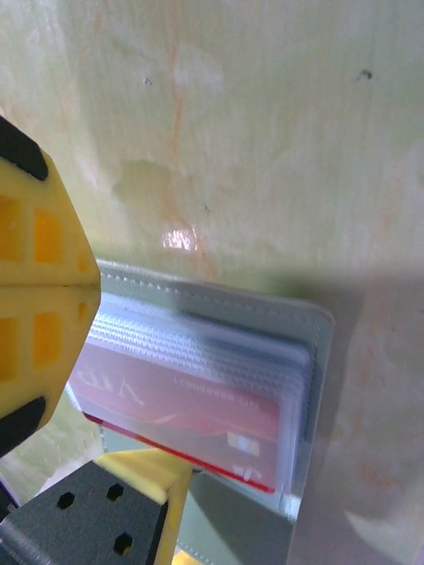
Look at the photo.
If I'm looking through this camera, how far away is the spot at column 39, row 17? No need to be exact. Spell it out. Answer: Eight centimetres
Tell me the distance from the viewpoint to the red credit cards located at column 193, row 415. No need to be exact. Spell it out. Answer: Twelve centimetres
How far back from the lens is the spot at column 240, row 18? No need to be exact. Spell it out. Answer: Six centimetres
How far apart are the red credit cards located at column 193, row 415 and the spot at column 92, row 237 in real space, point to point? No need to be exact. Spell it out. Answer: Seven centimetres
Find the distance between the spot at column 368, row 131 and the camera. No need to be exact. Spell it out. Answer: Seven centimetres
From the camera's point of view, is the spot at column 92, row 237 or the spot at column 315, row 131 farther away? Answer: The spot at column 92, row 237
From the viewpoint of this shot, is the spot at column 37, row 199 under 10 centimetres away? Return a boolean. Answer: True
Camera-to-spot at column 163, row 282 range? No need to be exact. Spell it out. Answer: Eleven centimetres
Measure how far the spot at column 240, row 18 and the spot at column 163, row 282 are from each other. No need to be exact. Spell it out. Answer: Seven centimetres
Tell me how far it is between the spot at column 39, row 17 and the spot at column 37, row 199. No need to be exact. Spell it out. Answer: Five centimetres
